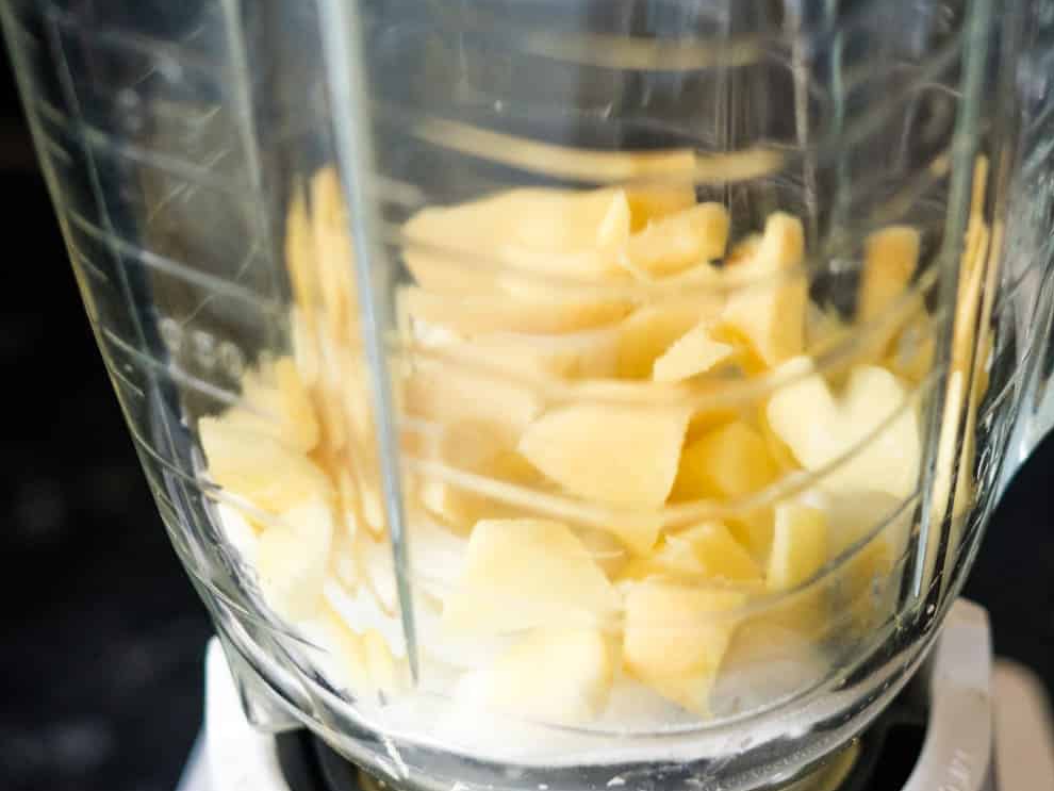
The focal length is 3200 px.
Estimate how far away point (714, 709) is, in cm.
41.0
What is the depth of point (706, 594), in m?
0.398
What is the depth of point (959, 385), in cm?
40.9
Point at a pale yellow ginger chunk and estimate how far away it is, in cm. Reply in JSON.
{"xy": [517, 230], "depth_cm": 39.6}
